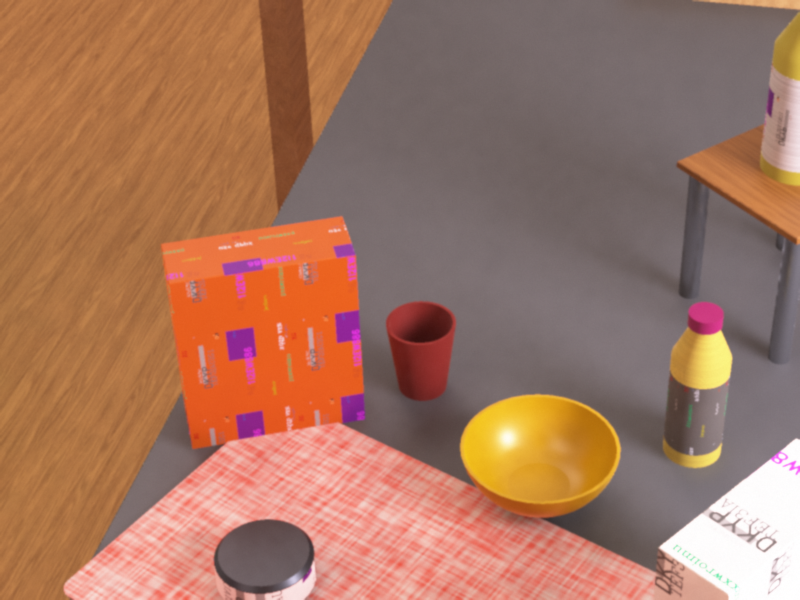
Operator: I want to know how far the spot at (212, 226) is from the spot at (74, 37). I need it in meters.
Robot: 0.83
Operator: For this image, determine the depth of the can at (265, 562). I need it in meters.
Robot: 1.36
Operator: Of the spot at (74, 37) and the bottle at (697, 389), which has the smaller depth?
Robot: bottle at (697, 389)
Operator: What is the distance between the camera and the cup at (421, 348), in meters?
Robot: 1.52
Operator: Compute the depth of the bowl at (540, 454) in camera coordinates. I need it in meters.
Robot: 1.50
Operator: How far off is the spot at (467, 549) from whoever took this picture, in meters?
Robot: 1.42
